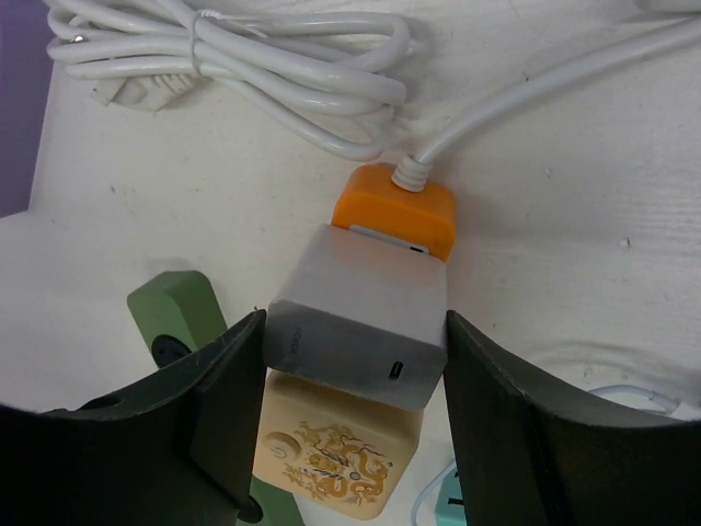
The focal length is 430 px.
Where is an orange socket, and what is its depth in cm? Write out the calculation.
Location: (400, 209)
Edges: (344, 190), (456, 226)
Apparent span = √((456 − 344)² + (226 − 190)²) = 118 px
True span ≈ 4.4 cm
Depth = focal length × true span / apparent span = 430 × 4.4 / 118 = 16.0 cm
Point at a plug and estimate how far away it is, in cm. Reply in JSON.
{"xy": [362, 301], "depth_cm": 13.1}
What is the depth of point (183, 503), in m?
0.074
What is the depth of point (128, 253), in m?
0.291
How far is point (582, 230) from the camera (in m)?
0.174
